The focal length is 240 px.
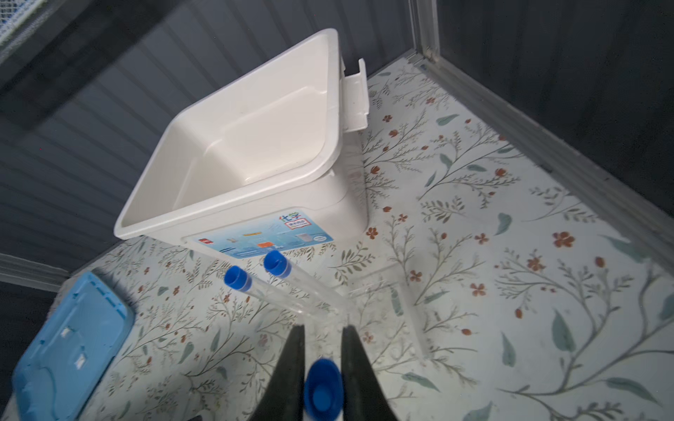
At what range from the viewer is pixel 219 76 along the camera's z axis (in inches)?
18.81

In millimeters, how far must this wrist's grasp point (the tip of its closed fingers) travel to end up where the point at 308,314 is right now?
237

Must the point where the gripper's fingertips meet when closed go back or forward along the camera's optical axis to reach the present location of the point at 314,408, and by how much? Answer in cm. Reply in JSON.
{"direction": "back", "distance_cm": 2.5}

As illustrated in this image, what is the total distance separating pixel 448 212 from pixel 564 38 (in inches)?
8.39

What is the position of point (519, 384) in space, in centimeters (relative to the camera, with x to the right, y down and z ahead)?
(16.8, 14.4, 20.2)

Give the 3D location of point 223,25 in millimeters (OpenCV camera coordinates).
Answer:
(-180, -301, 422)

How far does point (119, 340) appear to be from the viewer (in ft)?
1.476

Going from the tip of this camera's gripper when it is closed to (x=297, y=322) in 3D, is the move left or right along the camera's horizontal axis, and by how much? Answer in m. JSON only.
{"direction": "left", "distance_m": 0.035}

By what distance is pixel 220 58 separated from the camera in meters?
0.457

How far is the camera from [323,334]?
297 millimetres

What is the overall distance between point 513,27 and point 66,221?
102.2 centimetres

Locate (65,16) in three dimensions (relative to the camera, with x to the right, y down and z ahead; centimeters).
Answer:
(-40.1, -27.5, 36.5)

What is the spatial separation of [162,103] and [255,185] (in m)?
0.423

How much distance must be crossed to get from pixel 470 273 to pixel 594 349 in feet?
0.319

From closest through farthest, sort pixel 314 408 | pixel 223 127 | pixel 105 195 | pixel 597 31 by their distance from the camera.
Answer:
pixel 314 408 → pixel 597 31 → pixel 223 127 → pixel 105 195

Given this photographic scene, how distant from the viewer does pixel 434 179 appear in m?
0.331

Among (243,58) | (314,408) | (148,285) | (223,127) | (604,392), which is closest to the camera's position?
(314,408)

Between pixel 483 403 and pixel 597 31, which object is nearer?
pixel 483 403

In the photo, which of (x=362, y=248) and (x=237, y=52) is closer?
(x=362, y=248)

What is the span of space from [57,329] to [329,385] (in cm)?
86.3

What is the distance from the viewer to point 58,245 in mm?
670

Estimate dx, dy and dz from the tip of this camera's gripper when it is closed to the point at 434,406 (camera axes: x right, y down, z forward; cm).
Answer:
(10.4, 12.6, 12.6)

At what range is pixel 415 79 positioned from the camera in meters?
0.446

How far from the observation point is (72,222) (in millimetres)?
630

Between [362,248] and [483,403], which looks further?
[362,248]

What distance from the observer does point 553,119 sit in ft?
1.064

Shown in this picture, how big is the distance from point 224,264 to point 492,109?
1.690ft
